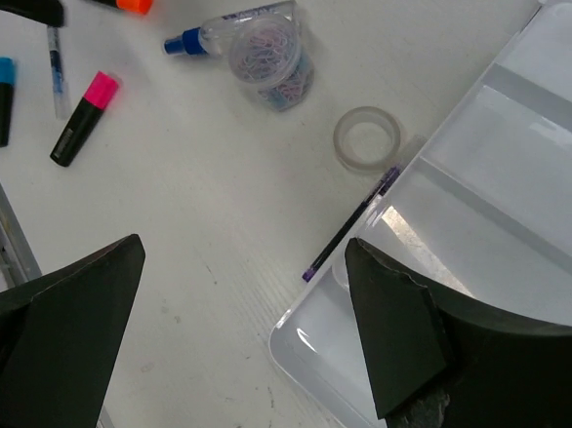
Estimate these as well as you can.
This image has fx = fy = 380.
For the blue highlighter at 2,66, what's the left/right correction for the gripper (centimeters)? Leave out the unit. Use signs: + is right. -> -29.4
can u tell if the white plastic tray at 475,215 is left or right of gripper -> right
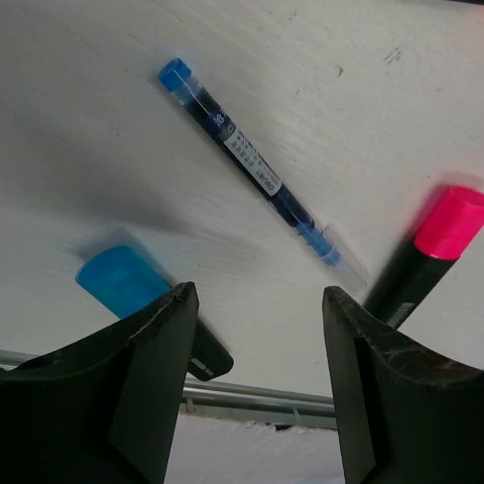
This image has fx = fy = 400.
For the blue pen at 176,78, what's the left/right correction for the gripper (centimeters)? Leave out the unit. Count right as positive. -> -2.4
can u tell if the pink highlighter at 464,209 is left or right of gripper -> right
